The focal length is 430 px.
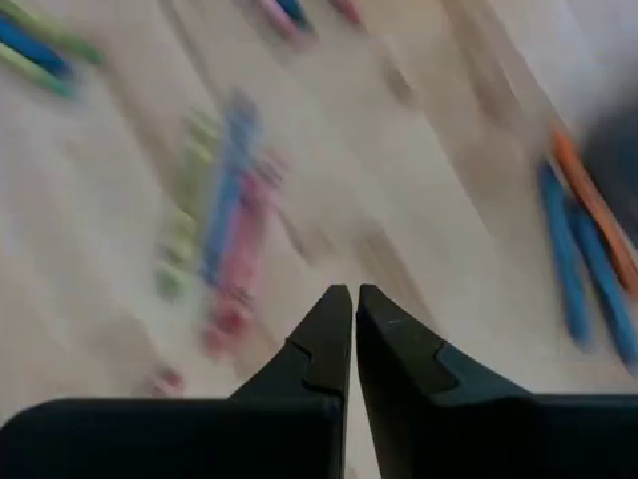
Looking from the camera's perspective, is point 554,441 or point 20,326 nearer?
point 554,441

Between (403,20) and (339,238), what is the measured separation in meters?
0.112

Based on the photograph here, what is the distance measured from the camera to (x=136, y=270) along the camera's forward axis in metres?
0.219

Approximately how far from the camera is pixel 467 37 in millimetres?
212

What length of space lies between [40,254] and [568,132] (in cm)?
27.3

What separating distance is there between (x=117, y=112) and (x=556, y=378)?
0.258 m

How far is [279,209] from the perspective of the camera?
216 millimetres

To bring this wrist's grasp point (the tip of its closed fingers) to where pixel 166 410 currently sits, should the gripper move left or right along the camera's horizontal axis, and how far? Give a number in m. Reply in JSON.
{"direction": "left", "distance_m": 0.023}

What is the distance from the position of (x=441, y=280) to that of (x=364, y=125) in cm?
8.6

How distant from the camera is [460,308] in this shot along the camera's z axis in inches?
8.55

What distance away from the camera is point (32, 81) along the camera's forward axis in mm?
215

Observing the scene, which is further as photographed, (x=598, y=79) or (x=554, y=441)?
(x=598, y=79)

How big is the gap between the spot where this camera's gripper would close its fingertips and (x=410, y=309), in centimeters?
11.5

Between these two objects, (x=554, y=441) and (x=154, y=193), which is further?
(x=154, y=193)

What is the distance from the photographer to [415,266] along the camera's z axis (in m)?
0.217

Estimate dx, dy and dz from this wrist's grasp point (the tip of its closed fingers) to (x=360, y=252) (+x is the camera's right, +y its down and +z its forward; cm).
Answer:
(1.0, -1.1, 10.8)

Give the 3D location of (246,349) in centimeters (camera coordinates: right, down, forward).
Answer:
(-3.7, 5.5, 21.9)

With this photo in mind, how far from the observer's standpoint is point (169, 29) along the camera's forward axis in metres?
0.214

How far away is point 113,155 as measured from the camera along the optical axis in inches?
8.52

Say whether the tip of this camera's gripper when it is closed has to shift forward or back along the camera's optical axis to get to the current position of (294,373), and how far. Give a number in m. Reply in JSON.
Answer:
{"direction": "back", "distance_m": 0.045}

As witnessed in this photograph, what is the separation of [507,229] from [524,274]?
24 mm

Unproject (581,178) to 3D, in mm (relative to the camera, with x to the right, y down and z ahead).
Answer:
(129, -30, 211)

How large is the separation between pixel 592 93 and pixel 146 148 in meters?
0.223

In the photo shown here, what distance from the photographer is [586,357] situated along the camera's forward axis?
0.712 feet

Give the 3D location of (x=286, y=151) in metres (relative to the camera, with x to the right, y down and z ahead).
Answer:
(-0.016, -0.044, 0.215)
